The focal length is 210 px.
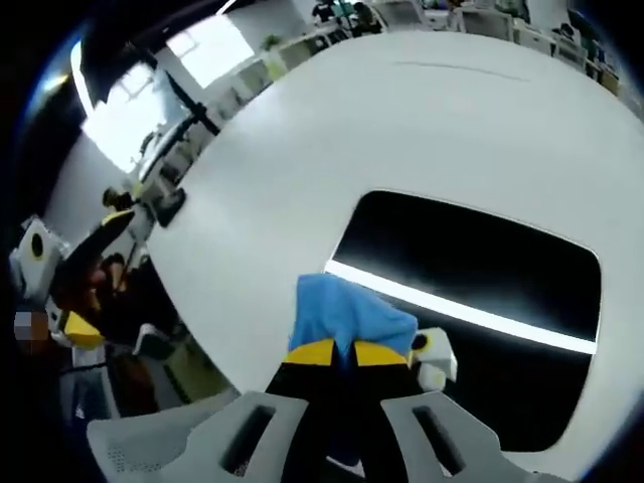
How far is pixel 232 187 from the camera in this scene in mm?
290

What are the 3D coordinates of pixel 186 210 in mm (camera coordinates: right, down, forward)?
(-283, -68, 339)

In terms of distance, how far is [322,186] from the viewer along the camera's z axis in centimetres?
21.2

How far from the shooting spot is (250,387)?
0.471 feet

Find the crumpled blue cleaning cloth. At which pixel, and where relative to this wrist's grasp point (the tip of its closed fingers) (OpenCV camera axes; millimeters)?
[346, 313], offset (-3, -18, -14)

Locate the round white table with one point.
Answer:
[352, 132]

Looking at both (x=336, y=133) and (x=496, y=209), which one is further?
(x=336, y=133)

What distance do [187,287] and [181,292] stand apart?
0.055ft

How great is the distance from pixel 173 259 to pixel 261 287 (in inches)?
8.83

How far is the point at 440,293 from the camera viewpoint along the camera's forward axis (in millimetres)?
122

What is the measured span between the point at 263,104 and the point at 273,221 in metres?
0.454

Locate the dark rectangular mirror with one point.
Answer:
[483,302]

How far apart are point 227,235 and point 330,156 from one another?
15.6 cm

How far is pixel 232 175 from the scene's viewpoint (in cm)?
30.9

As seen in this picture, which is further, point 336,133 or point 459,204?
point 336,133

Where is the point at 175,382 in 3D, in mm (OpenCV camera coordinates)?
(-1062, 931, 915)

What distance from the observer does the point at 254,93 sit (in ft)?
11.372

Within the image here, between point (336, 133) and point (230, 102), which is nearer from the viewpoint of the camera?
point (336, 133)

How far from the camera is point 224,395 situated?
142mm

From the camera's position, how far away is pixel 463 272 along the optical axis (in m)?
0.121
